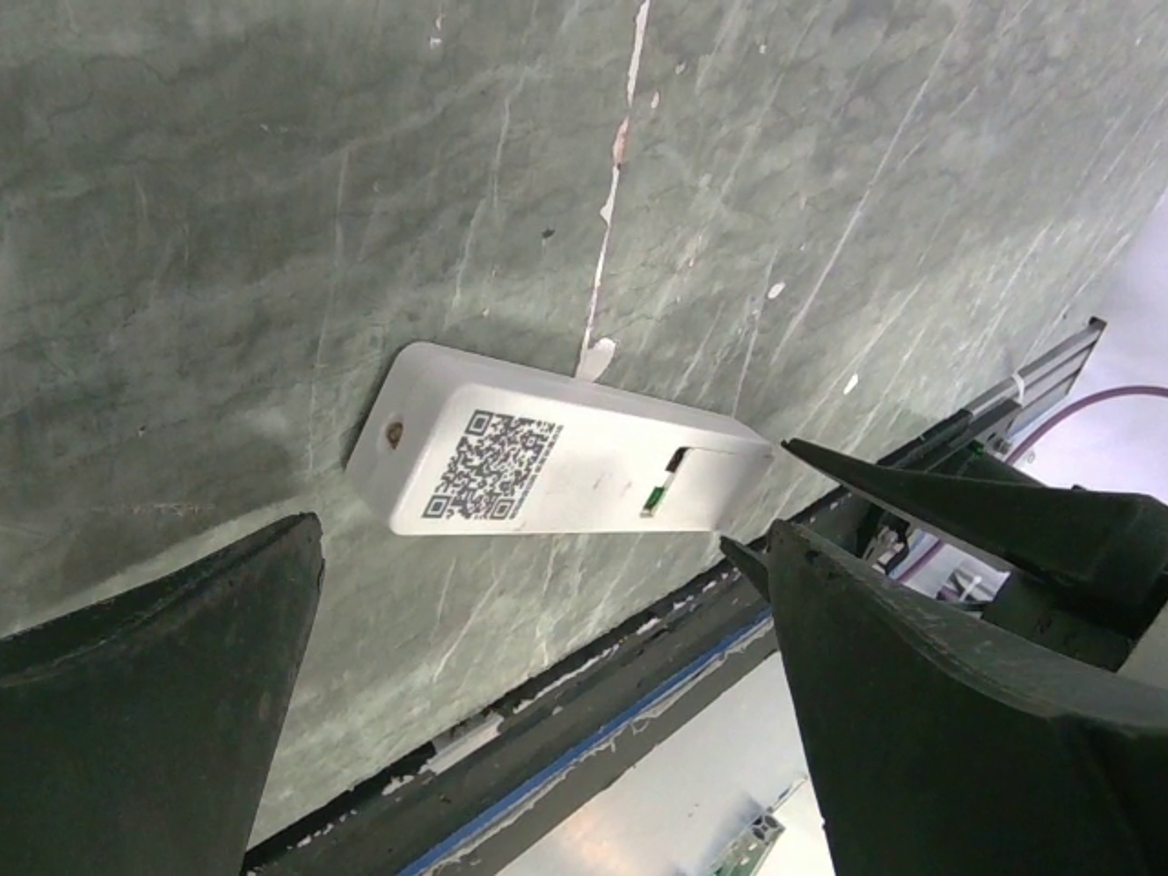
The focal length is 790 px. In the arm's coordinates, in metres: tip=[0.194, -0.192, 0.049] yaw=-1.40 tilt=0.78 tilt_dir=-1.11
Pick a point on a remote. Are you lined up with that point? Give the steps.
Remote: at (559, 466)
Going straight down, the gripper lands at: (471, 479)
Gap right in the image ≈ 0.023 m
Gap up in the image ≈ -0.011 m
Image right, in the arm's axes = (cos(yaw), sin(yaw)) = (cos(-1.40), sin(-1.40)) = (0.170, -0.985)
Image up, in the arm's axes = (-sin(yaw), cos(yaw)) = (0.985, 0.170)
Move = gap right × image right + gap up × image up = 0.023 × (0.170, -0.985) + (-0.011) × (0.985, 0.170) = (-0.007, -0.025) m
Target = tip + move = (0.194, -0.192) + (-0.007, -0.025) = (0.187, -0.217) m
Length of the move = √((-0.007)² + (-0.025)²) = 0.026 m
Lined up (within 0.02 m)? 0.026 ≥ 0.02, so no
